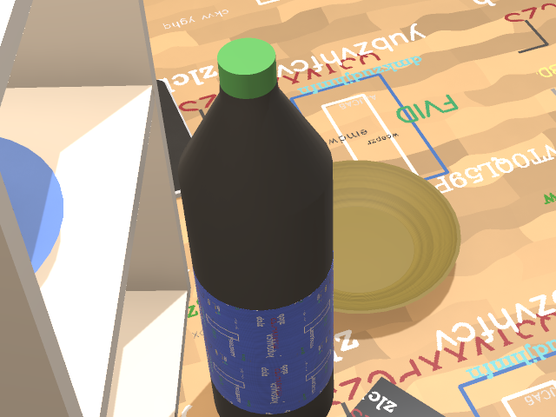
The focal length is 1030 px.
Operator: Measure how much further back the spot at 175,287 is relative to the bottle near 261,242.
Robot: about 24 cm
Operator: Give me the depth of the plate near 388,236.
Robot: about 84 cm
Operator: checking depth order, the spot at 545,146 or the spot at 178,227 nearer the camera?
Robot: the spot at 178,227
